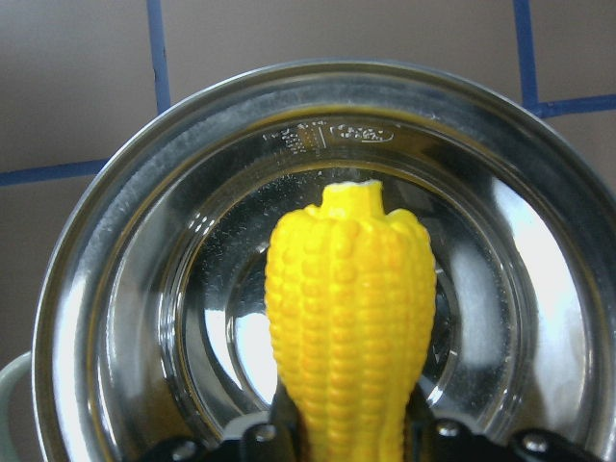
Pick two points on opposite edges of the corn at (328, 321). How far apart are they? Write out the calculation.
Actual size ≈ 5.1 cm
Opposite edges: (270, 321), (432, 321)
Apparent size = 432 − 270 = 162 px
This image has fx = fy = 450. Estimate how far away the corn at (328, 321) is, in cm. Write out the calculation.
Distance = focal length × actual size / apparent size = 450 × 5.1 / 162 = 14.2 cm
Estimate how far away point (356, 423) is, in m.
0.13
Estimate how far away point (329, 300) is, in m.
0.13
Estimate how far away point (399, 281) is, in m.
0.13
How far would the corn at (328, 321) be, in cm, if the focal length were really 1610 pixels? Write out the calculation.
Distance = focal length × actual size / apparent size = 1610 × 5.1 / 162 = 50.7 cm
